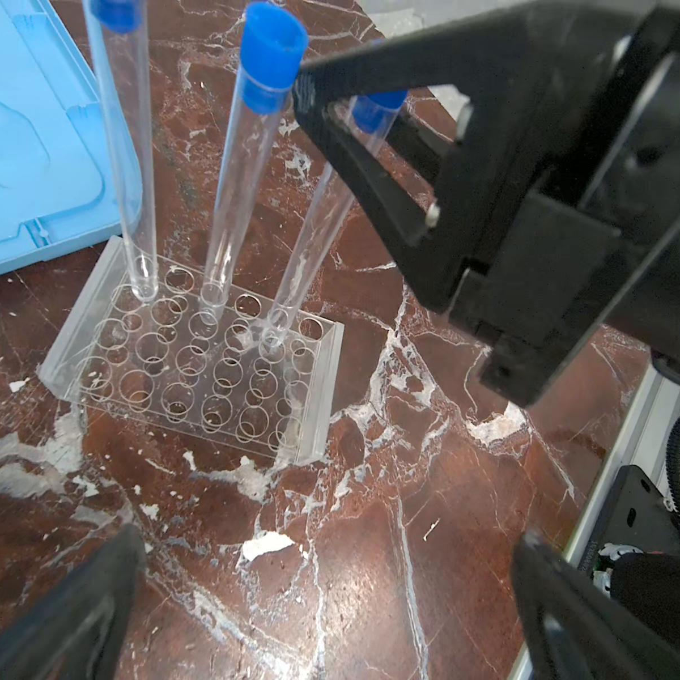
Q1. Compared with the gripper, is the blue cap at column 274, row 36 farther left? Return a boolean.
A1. true

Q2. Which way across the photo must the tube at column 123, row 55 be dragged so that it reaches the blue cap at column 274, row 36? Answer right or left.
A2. right

